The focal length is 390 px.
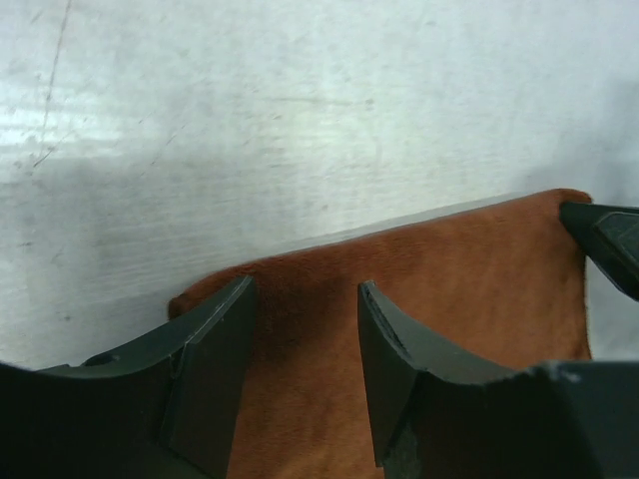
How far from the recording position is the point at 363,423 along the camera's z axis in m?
0.193

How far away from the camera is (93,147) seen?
0.125 m

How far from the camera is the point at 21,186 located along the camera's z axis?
0.379ft

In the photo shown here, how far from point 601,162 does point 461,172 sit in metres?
0.188

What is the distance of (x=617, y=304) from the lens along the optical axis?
38.7cm

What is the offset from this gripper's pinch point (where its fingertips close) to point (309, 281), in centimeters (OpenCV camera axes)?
(0.1, -0.1, 1.6)

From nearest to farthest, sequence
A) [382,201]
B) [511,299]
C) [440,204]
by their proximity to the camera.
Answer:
[382,201], [440,204], [511,299]

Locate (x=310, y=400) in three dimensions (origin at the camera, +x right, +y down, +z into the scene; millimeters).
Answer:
(-3, 69, 174)

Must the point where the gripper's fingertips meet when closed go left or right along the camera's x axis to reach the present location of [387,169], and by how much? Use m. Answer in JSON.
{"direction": "right", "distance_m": 0.040}

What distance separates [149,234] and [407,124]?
0.443 ft

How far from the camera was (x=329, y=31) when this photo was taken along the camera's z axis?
16.7 cm

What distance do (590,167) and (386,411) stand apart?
0.329m

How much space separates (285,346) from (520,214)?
177 mm

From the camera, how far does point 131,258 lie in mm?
135

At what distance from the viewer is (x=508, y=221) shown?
239mm

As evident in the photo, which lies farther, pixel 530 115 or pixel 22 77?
pixel 530 115

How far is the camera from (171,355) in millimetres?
76

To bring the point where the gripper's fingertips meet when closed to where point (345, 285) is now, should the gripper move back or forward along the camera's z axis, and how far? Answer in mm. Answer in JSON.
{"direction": "forward", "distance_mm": 27}

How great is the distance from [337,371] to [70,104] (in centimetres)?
14.6

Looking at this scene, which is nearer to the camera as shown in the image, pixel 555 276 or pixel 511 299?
pixel 511 299

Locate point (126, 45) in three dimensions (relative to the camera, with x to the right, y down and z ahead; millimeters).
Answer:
(-62, -64, 126)

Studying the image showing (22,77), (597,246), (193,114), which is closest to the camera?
(22,77)

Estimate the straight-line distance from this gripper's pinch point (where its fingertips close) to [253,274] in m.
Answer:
0.021

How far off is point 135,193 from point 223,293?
0.154 feet

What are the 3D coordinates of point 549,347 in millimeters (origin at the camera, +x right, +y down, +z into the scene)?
(171, 77, 287)

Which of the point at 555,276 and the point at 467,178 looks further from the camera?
the point at 555,276

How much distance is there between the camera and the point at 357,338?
18.4 centimetres
